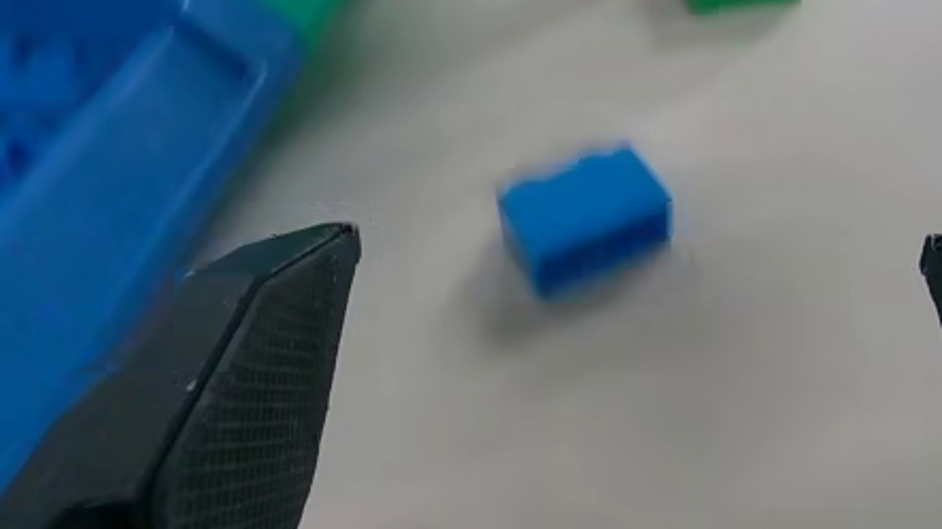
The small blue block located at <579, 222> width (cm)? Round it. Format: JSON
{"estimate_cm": 3}
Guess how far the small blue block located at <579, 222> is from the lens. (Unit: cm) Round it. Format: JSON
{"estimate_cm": 17}
